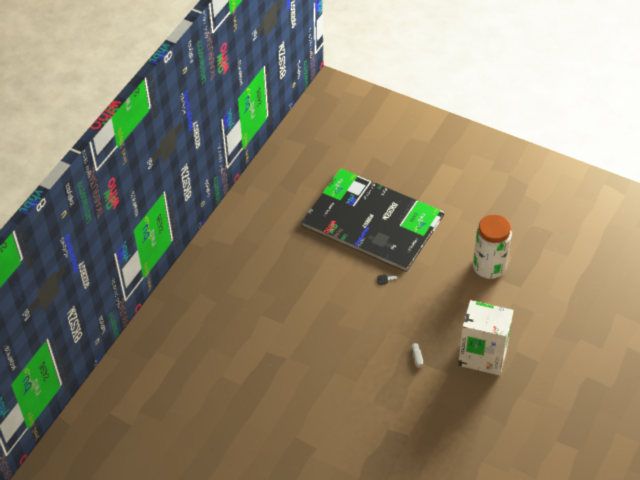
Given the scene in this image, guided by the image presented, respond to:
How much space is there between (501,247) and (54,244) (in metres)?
0.849

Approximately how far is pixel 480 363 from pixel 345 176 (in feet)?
1.730

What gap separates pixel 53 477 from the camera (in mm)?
2417

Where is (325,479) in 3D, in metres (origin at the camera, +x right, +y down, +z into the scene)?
(0.010, 0.421, 2.405)

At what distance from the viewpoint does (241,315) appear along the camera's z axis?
262.5 centimetres

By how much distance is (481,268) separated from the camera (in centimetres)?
264.7

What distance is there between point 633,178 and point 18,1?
195.1 centimetres

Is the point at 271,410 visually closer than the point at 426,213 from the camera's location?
Yes

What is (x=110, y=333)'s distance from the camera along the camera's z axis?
258.1 cm

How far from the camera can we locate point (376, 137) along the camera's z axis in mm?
2903

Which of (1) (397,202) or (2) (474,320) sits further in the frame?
(1) (397,202)

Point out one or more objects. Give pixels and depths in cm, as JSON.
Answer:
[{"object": "jar", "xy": [492, 246], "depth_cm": 258.2}]

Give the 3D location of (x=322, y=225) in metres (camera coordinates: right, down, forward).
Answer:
(0.005, -0.029, 2.740)

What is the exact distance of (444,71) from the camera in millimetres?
4031

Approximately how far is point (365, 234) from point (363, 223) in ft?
0.093

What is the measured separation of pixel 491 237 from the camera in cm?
257.0

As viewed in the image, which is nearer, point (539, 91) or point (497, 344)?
point (497, 344)

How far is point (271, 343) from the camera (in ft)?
8.478
